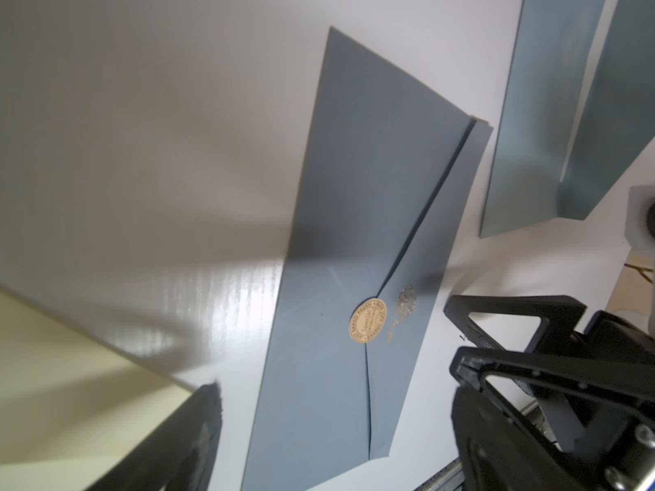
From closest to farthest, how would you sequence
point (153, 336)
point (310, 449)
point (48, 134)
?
point (48, 134) → point (153, 336) → point (310, 449)

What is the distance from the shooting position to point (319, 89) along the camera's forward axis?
0.311ft

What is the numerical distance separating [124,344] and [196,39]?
89 millimetres

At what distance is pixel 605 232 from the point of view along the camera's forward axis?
0.963 feet

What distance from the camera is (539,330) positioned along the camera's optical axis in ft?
0.578

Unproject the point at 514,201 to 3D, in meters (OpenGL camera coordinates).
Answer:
(0.126, 0.028, -0.180)

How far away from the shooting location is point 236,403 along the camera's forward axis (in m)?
0.120

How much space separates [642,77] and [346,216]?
0.740 feet

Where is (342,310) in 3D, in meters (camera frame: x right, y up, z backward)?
(0.007, -0.029, -0.132)

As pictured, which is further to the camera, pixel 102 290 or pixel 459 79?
pixel 459 79

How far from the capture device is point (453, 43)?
116mm

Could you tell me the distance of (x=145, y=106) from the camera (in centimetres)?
7.5

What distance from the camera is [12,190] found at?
6.9cm

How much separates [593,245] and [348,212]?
329 millimetres

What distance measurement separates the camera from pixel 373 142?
11.2cm

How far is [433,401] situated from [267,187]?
0.202 meters

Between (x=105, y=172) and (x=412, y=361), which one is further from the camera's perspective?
(x=412, y=361)

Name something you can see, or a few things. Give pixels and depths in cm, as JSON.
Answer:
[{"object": "gold seal", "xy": [368, 320], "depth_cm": 14.4}]
